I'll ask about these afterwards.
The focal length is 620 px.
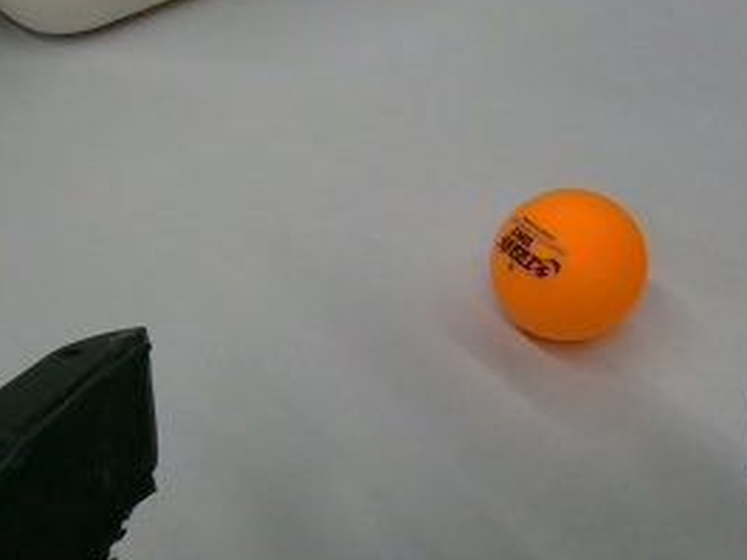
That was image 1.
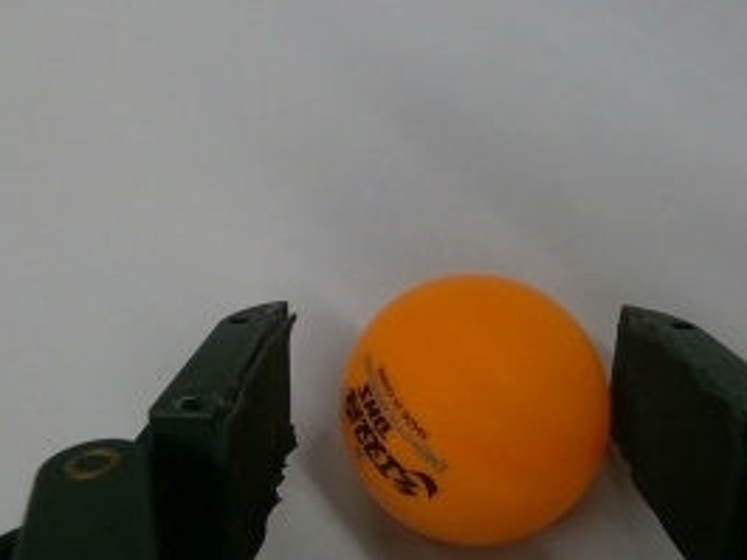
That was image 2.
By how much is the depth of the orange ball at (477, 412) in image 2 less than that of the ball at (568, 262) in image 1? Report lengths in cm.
6.6 centimetres.

